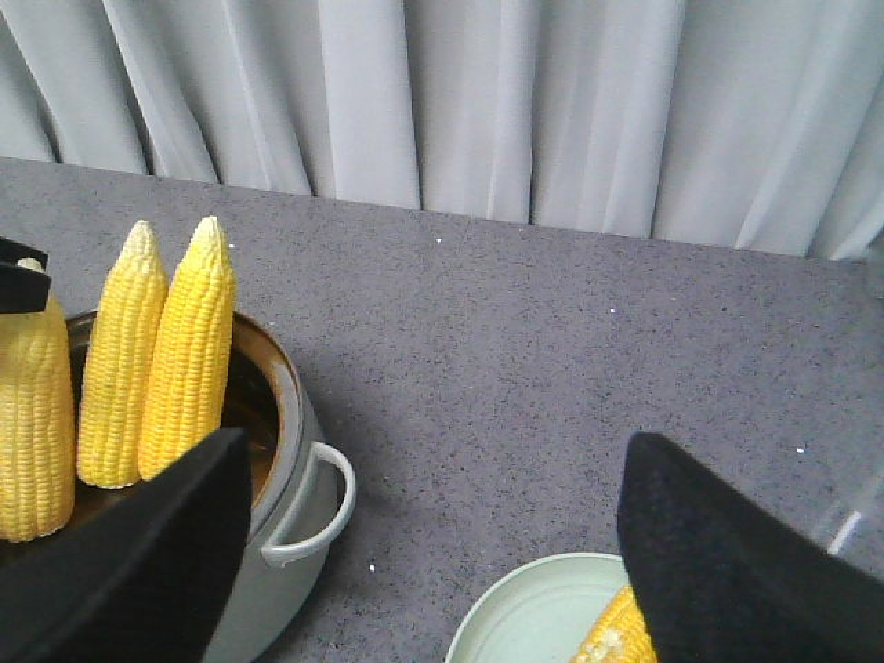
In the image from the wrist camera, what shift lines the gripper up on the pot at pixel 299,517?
left by 80 millimetres, then down by 178 millimetres
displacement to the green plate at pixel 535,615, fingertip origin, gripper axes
right by 61 millimetres, then down by 270 millimetres, then forward by 239 millimetres
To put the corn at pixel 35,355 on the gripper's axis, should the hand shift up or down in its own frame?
down
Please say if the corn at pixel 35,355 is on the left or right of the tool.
left
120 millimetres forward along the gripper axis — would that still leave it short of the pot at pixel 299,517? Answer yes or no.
yes
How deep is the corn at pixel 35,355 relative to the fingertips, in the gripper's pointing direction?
253 millimetres
